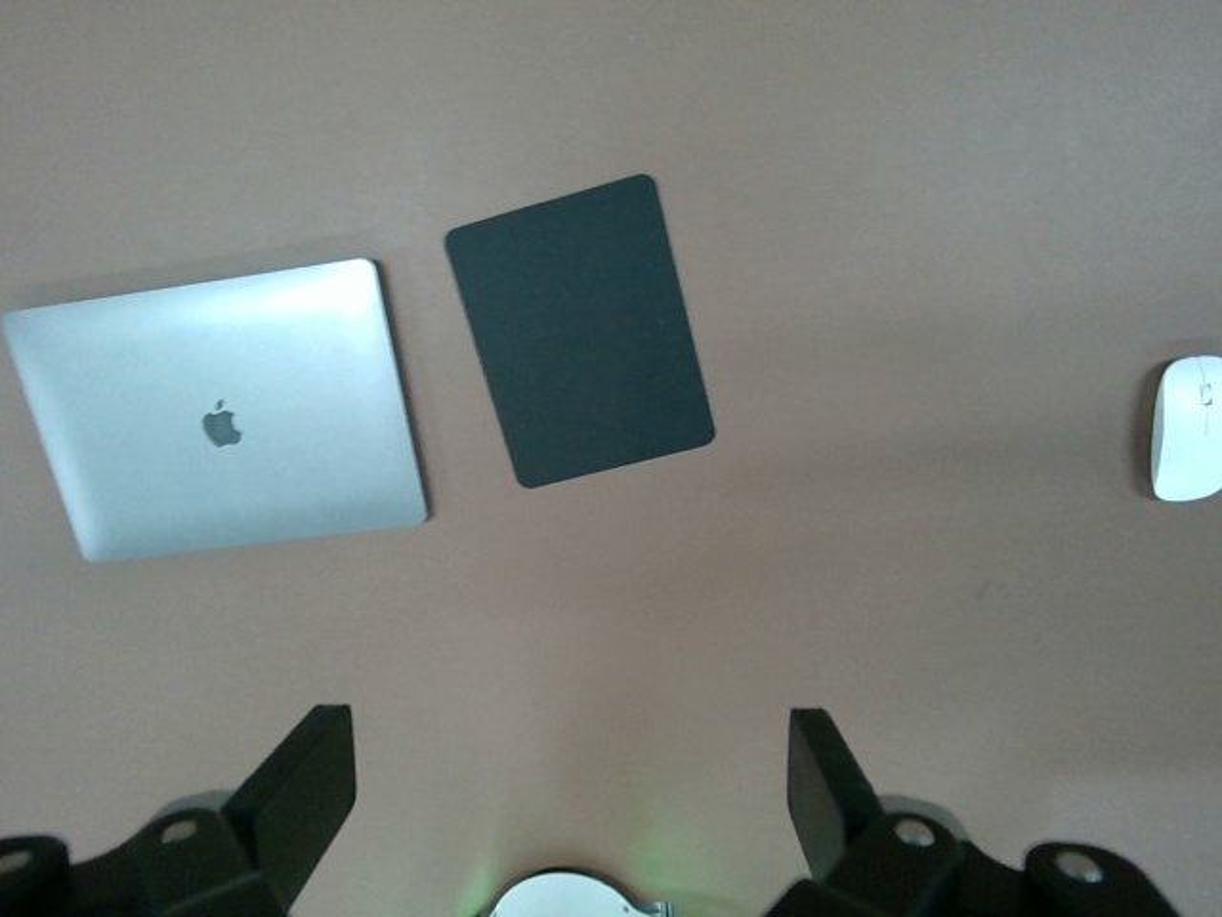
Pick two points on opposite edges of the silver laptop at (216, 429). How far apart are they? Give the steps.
Real size ≈ 21.2 cm
Opposite edges: (195, 285), (234, 546)
Size in pixels = √((234 − 195)² + (546 − 285)²) = 264 px
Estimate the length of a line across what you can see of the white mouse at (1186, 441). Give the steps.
Real size ≈ 11.0 cm
Opposite edges: (1186, 358), (1186, 499)
Size in pixels = 499 − 358 = 141 px
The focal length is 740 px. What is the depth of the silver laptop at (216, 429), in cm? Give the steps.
Distance from the camera = focal length × real size / size in pixels = 740 × 21.2 / 264 = 59.4 cm
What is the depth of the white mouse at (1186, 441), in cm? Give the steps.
Distance from the camera = focal length × real size / size in pixels = 740 × 11.0 / 141 = 57.7 cm
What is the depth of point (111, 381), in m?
0.585
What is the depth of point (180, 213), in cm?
55.7
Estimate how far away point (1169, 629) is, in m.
0.613
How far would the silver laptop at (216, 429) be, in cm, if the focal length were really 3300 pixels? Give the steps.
Distance from the camera = focal length × real size / size in pixels = 3300 × 21.2 / 264 = 265.0 cm
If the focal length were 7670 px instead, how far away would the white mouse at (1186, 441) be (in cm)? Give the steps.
Distance from the camera = focal length × real size / size in pixels = 7670 × 11.0 / 141 = 598.4 cm
